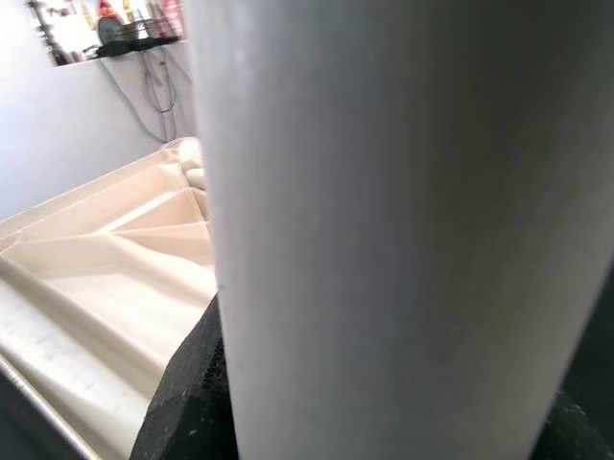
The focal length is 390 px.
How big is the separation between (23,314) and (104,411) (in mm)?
106

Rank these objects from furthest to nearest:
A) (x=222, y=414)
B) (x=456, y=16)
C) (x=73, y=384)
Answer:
1. (x=73, y=384)
2. (x=222, y=414)
3. (x=456, y=16)

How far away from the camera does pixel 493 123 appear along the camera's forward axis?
41 millimetres

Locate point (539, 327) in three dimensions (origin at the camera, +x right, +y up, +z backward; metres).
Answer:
(0.032, -0.014, -0.053)

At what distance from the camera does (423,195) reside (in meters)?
0.044

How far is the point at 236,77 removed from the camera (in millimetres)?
46

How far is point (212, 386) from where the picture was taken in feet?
0.206

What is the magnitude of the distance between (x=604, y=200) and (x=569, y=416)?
0.038 m

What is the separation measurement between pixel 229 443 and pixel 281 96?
0.054 meters

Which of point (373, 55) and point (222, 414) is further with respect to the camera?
point (222, 414)

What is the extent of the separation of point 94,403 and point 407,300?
0.183m

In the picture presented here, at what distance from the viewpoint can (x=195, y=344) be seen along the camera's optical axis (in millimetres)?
68

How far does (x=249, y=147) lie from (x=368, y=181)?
15 millimetres

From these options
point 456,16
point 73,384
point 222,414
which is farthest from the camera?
point 73,384

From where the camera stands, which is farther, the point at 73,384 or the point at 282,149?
the point at 73,384

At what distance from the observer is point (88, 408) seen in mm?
175

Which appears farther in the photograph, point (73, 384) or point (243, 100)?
point (73, 384)

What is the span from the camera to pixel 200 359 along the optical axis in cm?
6.5

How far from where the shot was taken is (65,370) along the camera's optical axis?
19.5 centimetres

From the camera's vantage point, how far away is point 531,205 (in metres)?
0.045

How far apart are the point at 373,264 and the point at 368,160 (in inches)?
0.49

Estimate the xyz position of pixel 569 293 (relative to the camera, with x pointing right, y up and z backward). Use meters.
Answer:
(0.036, -0.009, -0.053)

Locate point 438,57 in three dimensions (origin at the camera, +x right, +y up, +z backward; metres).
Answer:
(0.013, 0.017, -0.039)
